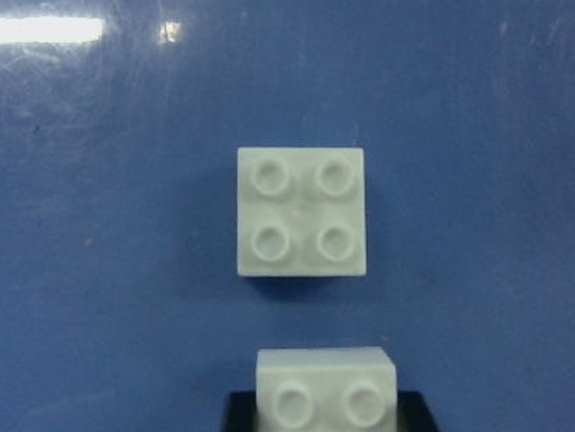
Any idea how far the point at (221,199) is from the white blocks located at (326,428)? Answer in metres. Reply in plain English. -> 0.07 m or so.
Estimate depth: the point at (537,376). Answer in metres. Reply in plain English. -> Estimated at 0.18 m.
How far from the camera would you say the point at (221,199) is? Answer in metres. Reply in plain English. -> Estimated at 0.18 m.
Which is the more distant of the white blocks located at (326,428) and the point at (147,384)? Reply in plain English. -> My answer is the point at (147,384).
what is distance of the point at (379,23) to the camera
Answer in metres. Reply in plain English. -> Depth: 0.18 m.
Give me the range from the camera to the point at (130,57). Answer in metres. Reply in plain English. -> Close to 0.18 m.
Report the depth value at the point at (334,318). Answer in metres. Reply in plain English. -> Roughly 0.17 m from the viewpoint.
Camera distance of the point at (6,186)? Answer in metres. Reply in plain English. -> The point at (6,186) sits about 0.17 m away.
